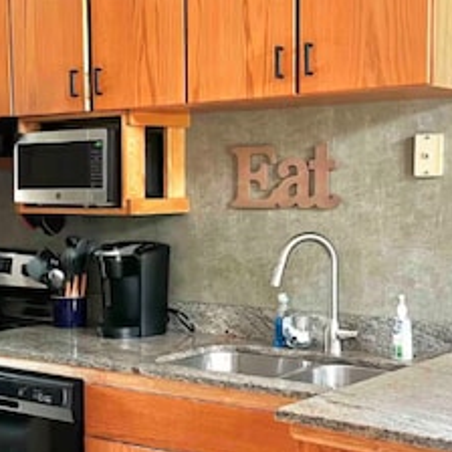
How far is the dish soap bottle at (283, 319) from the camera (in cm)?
305.1
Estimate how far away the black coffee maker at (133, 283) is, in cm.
318.6
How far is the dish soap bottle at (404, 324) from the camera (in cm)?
280.9
